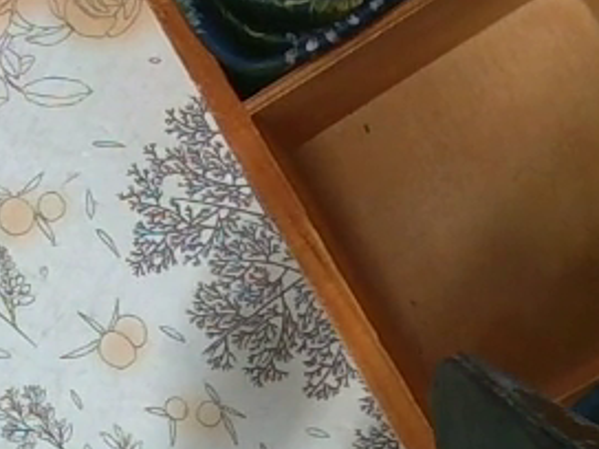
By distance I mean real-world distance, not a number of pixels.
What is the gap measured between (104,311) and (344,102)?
0.086 m

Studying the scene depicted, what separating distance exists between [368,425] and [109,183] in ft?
0.311

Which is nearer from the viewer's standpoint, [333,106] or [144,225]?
[333,106]

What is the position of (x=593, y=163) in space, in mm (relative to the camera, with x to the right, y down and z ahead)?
(69, -14, 237)

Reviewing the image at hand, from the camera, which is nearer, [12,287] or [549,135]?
[549,135]

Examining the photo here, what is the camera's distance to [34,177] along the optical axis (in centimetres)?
26.3

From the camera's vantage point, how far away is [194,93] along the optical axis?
25.8 centimetres

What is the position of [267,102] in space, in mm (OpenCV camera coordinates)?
(-7, -26, 203)

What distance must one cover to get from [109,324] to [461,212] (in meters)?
0.097

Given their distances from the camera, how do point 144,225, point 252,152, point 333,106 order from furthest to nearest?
point 144,225, point 333,106, point 252,152

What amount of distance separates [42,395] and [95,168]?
6.4 centimetres

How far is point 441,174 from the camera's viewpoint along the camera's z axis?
24.2cm

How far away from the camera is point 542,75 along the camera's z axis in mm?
241

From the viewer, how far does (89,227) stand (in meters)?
0.259

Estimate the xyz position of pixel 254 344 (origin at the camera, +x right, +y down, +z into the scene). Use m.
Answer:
(-0.012, 0.031, 0.248)

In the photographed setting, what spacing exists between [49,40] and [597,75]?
0.478 feet

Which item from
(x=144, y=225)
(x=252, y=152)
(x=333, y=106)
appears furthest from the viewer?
(x=144, y=225)

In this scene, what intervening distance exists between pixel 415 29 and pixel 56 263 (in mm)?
116

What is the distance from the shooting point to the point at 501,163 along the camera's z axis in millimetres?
240

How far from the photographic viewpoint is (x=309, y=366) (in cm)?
24.5

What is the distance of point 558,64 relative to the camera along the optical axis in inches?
9.49

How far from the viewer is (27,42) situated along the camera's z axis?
26.7 cm
